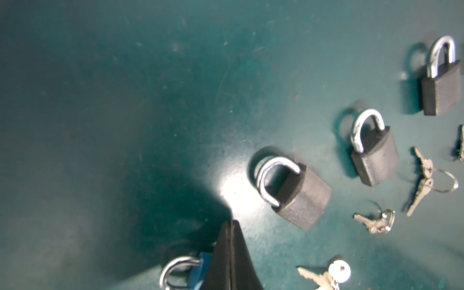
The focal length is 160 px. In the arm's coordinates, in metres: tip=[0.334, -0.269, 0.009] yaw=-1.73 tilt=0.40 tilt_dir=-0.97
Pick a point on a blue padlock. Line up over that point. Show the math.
Blue padlock: at (198, 271)
Spot straight below the gripper: (224, 226)
Error right in the picture ≈ -0.017 m
Error up in the picture ≈ -0.018 m
Picture right, in the arm's axes = (cos(yaw), sin(yaw)) = (cos(-1.73), sin(-1.73)) = (-0.159, -0.987)
Picture up, in the arm's axes = (-sin(yaw), cos(yaw)) = (0.987, -0.159)
Move = error right · picture right + error up · picture up = -0.017 · (-0.159, -0.987) + (-0.018) · (0.987, -0.159) = (-0.015, 0.020) m
Target = tip + move = (0.334, -0.269) + (-0.015, 0.020) = (0.319, -0.249) m
Length of the move = √((-0.015)² + 0.020²) = 0.025 m
Lined up before the move (within 0.02 m)? 0.025 ≥ 0.02, so no
